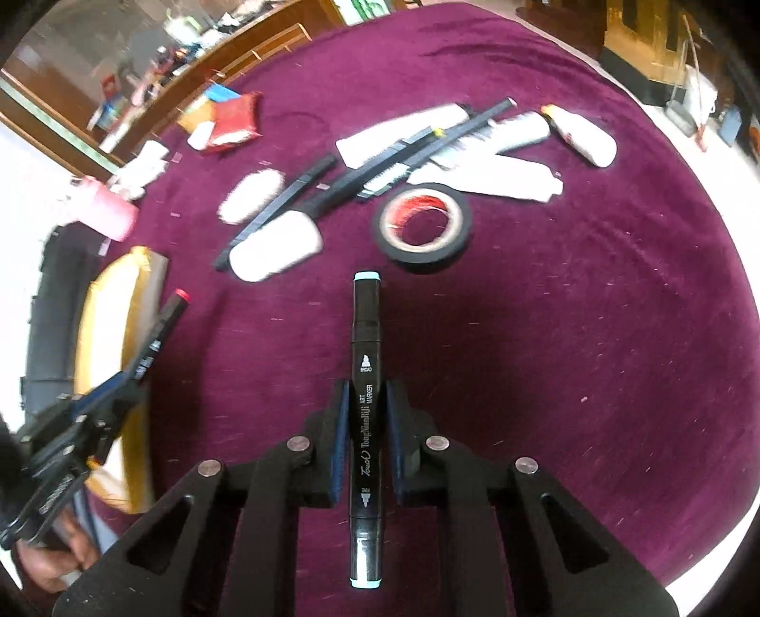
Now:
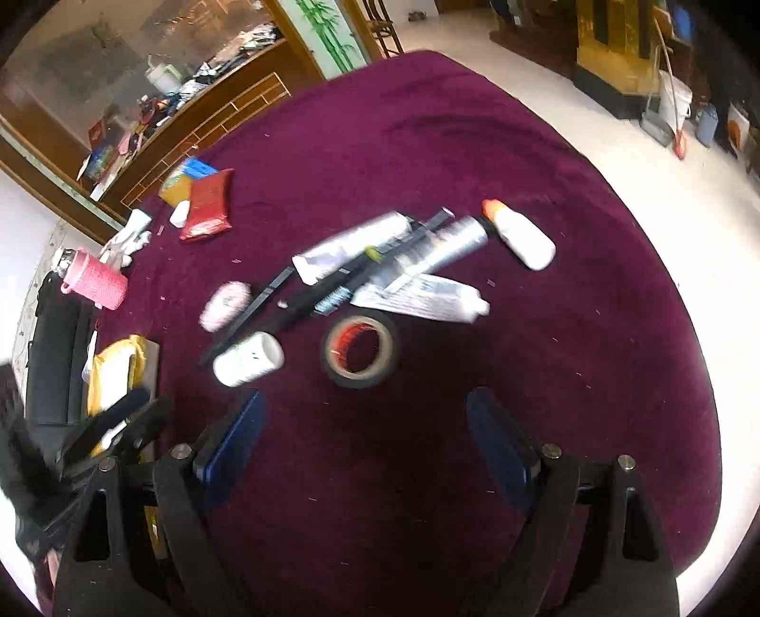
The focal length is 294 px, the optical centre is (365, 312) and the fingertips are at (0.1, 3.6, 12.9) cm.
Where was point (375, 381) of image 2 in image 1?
[445, 253]
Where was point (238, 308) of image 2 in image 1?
[268, 197]
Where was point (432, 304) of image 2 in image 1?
[504, 181]
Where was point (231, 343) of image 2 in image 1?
[258, 228]
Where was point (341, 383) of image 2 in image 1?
[402, 258]
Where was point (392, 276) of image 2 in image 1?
[456, 154]
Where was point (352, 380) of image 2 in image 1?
[416, 253]
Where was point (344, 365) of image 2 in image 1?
[404, 239]
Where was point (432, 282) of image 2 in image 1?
[501, 160]
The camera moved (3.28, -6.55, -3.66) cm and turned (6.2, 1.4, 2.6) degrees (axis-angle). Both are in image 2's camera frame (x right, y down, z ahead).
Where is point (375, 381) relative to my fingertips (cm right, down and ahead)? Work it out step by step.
In image 1: (445, 253)
Lens distortion: small
With the camera's turn undone = (445, 253) rotated by (-6.2, -1.4, -2.6) degrees = (434, 282)
Shift in y = 282 - 381 = -99 px
Pixels from centre = 282 - 312 = -30 px
Depth = (focal length * move down - pixels from centre * move ahead) / shift = (294 * (-6.55) - (-30) * (-3.66)) / (-99) = (-1925.7 - 109.8) / (-99) = -2035.5 / (-99) = 20.6 cm
Right of the camera = (x - centre x) * depth / focal length = (375 - 365) * 20.6 / 294 = 0.7 cm
Down from the camera = (y - centre y) * depth / focal length = (381 - 312) * 20.6 / 294 = 4.8 cm
Offset = (right, down, depth) - fingertips = (0.7, 4.8, 20.6) - (0.1, 3.6, 12.9) = (0.6, 1.2, 7.7) cm
Between the fingers? no
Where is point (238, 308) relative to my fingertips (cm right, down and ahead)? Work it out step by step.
In image 1: (268, 197)
Lens distortion: too large to triangulate
Depth by eye ≈ 26.5 cm
Right of the camera ≈ -12.2 cm
Down from the camera ≈ -0.4 cm
Offset = (right, down, depth) - fingertips = (-12.2, -0.4, 26.5) - (0.1, 3.6, 12.9) = (-12.3, -4.0, 13.6) cm
Between the fingers? no
